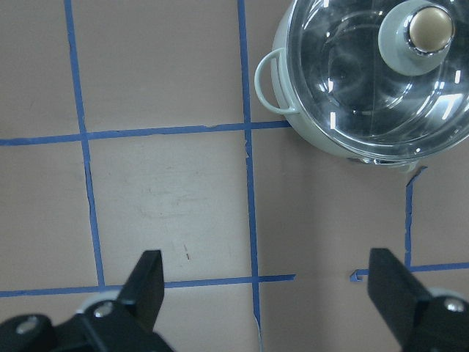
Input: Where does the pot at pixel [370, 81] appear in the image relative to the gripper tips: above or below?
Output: Above.
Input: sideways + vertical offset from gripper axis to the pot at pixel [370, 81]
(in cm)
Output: Right 14.7 cm; up 9.8 cm.
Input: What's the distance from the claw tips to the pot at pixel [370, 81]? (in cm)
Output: 35.5 cm.
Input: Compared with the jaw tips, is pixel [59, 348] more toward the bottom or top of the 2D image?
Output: Bottom.
